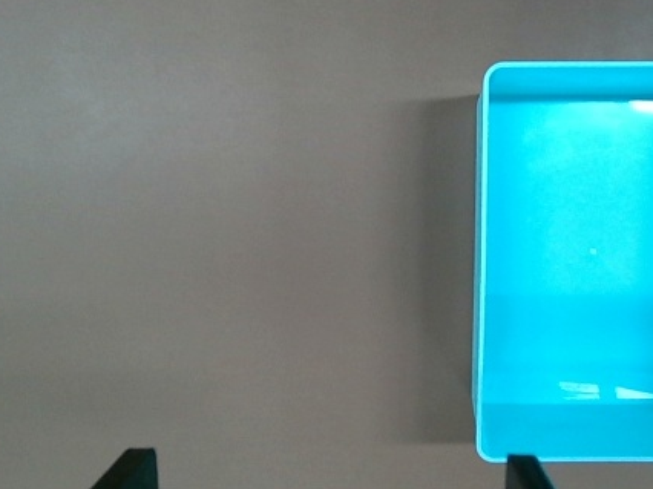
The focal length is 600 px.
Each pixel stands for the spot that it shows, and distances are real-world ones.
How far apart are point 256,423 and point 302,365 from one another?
7.8 centimetres

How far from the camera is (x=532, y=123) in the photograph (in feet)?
1.762

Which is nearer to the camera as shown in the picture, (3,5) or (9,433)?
(3,5)

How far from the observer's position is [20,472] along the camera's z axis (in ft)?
2.103

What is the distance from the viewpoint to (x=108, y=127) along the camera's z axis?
581mm

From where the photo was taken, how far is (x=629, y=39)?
1.700 feet

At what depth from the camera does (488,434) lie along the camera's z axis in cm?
51.7

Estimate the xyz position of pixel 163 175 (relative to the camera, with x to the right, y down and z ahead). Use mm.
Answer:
(-155, -66, 582)

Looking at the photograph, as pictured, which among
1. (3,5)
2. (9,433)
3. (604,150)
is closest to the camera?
(604,150)

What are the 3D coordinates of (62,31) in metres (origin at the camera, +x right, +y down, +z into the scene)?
(-0.246, -0.199, 0.573)

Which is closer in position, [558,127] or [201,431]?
[558,127]

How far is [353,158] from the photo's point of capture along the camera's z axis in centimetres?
56.0

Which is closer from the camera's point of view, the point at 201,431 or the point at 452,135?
the point at 452,135

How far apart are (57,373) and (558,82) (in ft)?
1.810

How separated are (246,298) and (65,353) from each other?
7.67 inches

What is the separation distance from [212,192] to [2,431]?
337mm

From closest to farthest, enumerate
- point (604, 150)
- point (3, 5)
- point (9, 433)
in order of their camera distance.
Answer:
point (604, 150) < point (3, 5) < point (9, 433)

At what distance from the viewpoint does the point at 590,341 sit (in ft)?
1.833

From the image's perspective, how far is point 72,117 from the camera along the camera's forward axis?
58.3 centimetres

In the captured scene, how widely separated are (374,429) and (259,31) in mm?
401

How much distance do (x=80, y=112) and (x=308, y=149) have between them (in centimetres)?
22.0

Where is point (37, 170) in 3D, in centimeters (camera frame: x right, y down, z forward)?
(-27.7, -7.1, 59.4)

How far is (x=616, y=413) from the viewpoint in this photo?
545 mm
